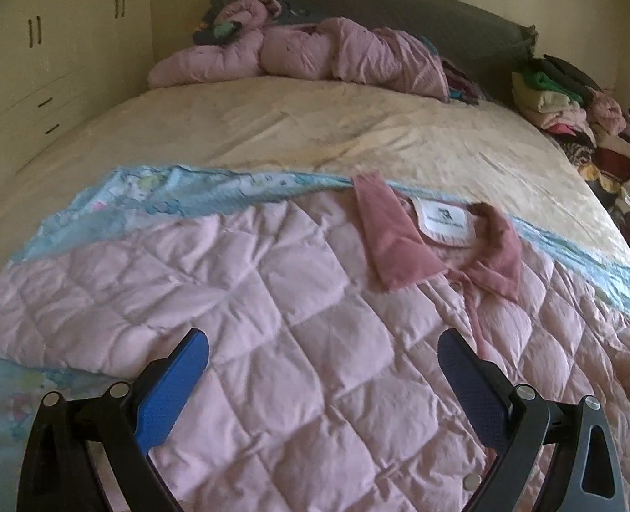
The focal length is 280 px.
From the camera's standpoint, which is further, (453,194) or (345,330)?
(453,194)

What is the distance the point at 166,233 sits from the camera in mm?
266

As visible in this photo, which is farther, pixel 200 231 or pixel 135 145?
pixel 135 145

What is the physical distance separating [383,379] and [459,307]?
10.7 centimetres

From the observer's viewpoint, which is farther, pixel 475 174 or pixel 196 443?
pixel 475 174

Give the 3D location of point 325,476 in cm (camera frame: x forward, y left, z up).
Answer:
(13.6, -0.6, -13.8)

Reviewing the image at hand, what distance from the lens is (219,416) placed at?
6.36 inches

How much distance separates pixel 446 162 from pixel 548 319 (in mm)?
383

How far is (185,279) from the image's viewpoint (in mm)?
236

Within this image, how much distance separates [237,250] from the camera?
0.862 feet

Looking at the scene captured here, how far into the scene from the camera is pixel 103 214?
342mm

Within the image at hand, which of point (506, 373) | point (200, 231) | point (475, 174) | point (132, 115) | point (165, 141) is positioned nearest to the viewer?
point (506, 373)

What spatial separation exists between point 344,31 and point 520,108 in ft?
3.609

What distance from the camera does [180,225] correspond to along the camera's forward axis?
10.81 inches

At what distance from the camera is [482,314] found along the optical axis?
0.772 feet

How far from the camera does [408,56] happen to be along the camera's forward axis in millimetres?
810

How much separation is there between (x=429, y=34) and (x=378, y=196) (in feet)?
5.162

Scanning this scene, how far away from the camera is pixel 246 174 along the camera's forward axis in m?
0.398

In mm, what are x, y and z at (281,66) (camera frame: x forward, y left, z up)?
(956, 141, 776)

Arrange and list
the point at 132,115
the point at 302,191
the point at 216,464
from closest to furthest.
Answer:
1. the point at 216,464
2. the point at 302,191
3. the point at 132,115

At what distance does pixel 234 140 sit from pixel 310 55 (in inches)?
26.91

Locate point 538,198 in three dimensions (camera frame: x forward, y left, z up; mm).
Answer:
(466, -496, 127)

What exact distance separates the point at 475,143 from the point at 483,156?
8.8 cm
